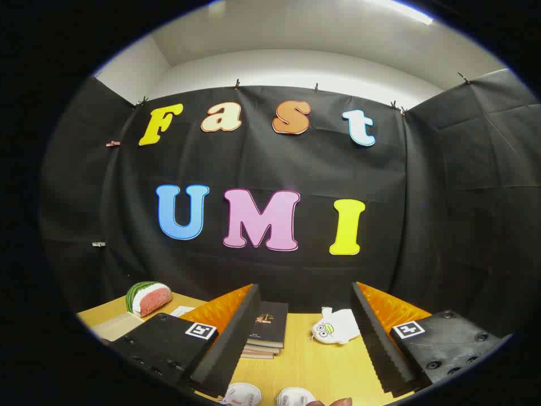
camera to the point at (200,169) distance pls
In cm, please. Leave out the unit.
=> 88.8
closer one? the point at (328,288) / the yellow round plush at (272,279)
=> Yellow round plush not found.
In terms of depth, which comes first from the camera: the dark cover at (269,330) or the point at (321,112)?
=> dark cover at (269,330)
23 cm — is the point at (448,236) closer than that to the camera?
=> No.
